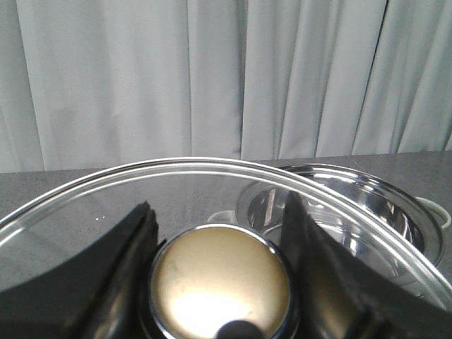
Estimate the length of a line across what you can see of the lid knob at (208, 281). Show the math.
True size ≈ 4.0 cm
Edge pixels: (150, 281), (293, 281)
Size in pixels = 293 - 150 = 143 px
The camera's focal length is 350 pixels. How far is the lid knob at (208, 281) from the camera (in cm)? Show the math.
Distance from the camera = focal length · true size / size in pixels = 350 · 4.0 / 143 = 9.8 cm
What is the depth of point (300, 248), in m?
0.104
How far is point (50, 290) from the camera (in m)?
0.069
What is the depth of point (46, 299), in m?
0.066
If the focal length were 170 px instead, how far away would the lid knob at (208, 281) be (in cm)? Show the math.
Distance from the camera = focal length · true size / size in pixels = 170 · 4.0 / 143 = 4.8 cm
